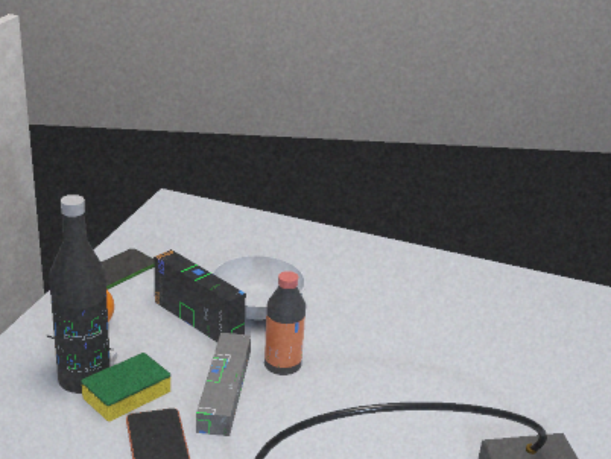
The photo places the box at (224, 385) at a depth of 137cm.
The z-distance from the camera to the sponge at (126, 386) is 136cm.
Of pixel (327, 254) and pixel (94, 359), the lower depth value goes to pixel (94, 359).
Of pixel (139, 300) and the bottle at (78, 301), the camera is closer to the bottle at (78, 301).
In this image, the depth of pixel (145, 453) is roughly 128cm.
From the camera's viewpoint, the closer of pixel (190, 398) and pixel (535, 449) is pixel (535, 449).
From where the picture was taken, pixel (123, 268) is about 168cm away.
